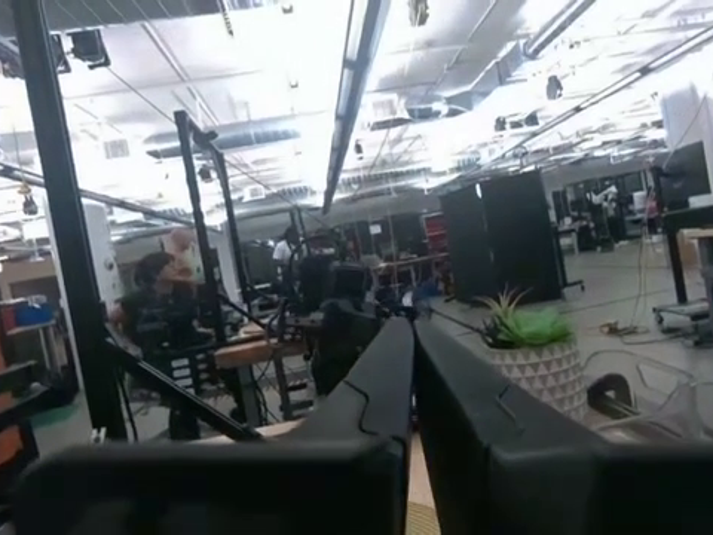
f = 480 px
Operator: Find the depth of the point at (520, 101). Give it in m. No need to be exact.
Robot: about 5.34 m
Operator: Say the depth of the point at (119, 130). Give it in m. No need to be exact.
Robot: about 4.85 m
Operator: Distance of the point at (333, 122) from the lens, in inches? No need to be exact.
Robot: about 205 in
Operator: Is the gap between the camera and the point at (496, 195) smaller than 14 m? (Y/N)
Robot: Y
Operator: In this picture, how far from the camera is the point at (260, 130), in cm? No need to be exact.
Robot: about 516 cm
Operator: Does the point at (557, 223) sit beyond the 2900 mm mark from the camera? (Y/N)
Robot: Y
